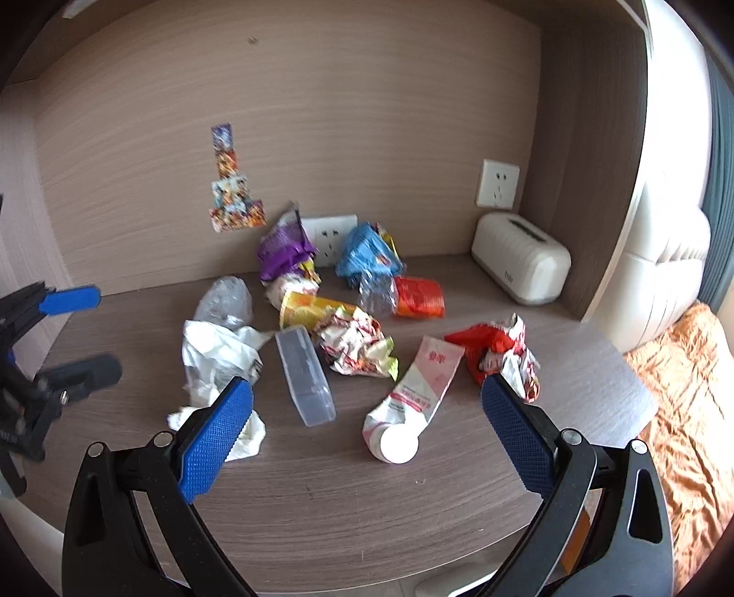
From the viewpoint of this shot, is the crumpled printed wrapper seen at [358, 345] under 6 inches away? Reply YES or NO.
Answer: NO.
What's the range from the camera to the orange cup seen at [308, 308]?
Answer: Close to 11.6 inches.
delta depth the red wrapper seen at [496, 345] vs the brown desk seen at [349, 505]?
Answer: Depth difference is 2.8 inches.
